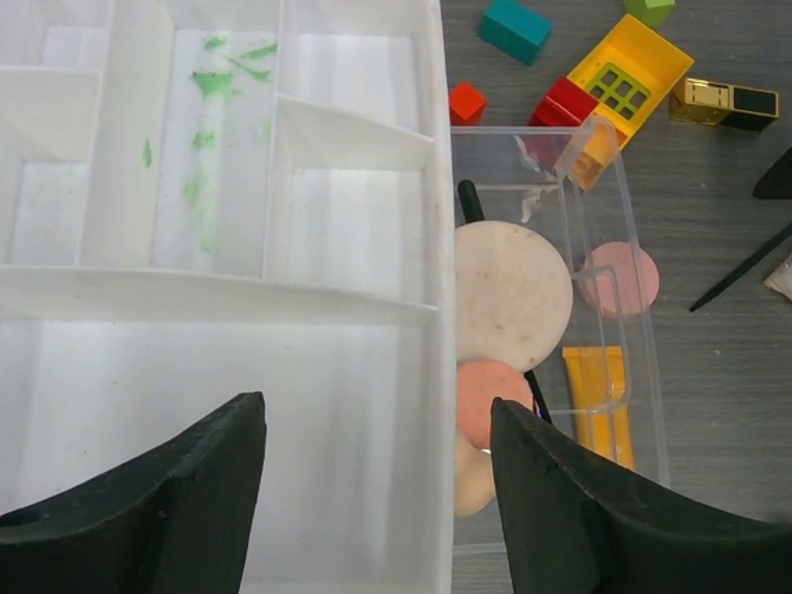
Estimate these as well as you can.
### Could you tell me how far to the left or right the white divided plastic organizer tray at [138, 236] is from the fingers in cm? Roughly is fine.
left: 8

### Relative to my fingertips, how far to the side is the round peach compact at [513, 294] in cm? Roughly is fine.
right: 7

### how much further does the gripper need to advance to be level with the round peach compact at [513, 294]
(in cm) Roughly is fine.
15

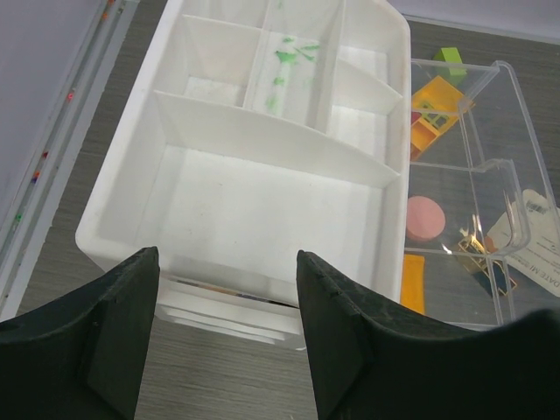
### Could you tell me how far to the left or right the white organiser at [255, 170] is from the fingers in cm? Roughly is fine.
right: 2

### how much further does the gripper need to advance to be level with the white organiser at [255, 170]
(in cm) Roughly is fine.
10

